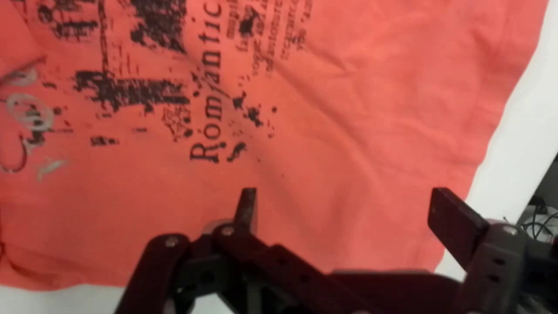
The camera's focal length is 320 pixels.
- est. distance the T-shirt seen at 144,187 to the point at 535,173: 29.5 cm
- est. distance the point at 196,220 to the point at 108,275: 8.0 cm
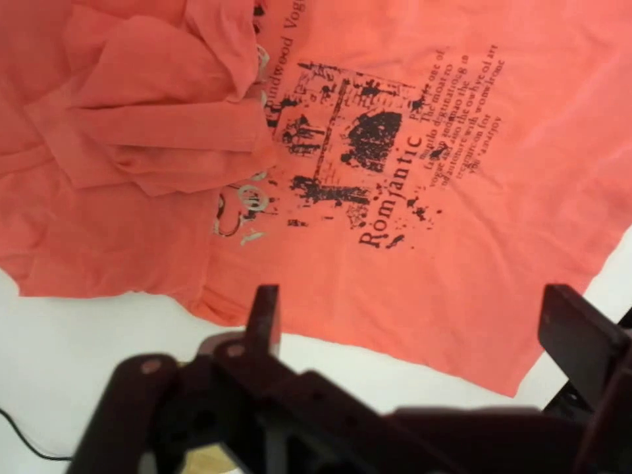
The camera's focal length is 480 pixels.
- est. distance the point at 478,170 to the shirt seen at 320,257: 15.0 cm
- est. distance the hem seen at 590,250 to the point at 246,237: 29.8 cm
